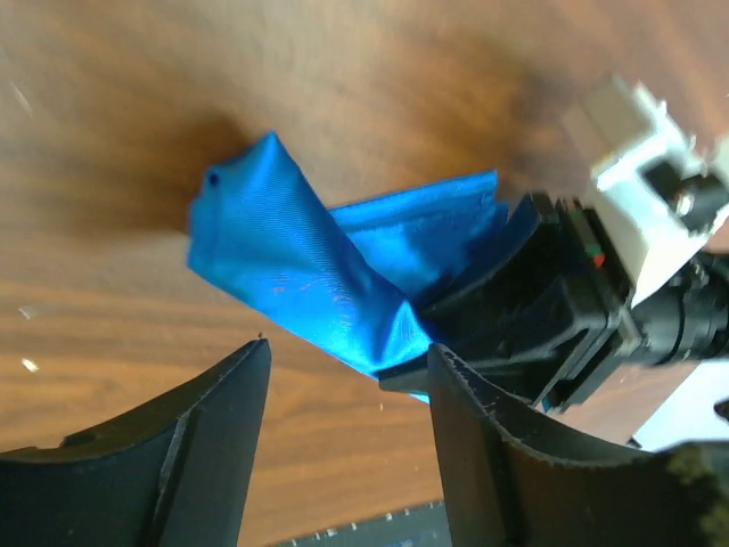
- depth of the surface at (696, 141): 300 mm.
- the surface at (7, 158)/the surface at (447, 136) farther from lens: The surface at (447, 136).
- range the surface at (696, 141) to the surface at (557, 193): 126 mm.
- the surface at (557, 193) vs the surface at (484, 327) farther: The surface at (557, 193).
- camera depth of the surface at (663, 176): 137 mm.
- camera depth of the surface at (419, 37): 170 mm.
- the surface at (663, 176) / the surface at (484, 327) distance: 97 mm.
